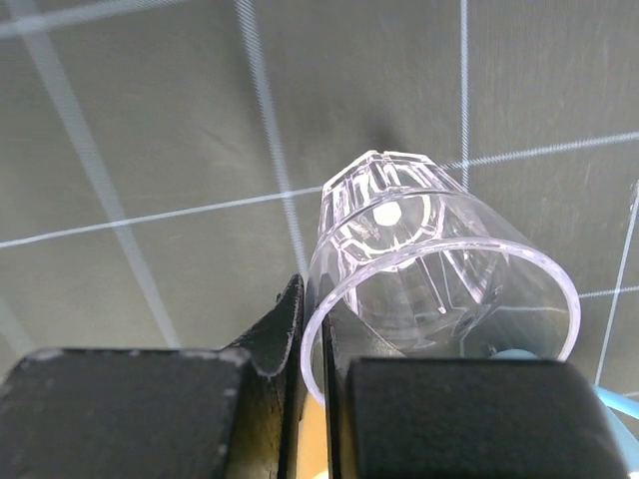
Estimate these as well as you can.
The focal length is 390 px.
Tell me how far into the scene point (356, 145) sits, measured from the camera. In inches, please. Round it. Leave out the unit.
9

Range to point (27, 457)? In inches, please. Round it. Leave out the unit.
1

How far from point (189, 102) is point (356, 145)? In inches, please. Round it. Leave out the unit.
4

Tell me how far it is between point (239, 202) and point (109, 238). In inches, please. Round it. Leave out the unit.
3

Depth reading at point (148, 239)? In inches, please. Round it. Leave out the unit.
10

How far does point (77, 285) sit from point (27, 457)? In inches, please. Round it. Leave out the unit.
10

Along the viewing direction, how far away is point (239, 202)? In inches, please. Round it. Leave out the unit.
9

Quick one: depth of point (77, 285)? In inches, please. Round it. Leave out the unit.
10

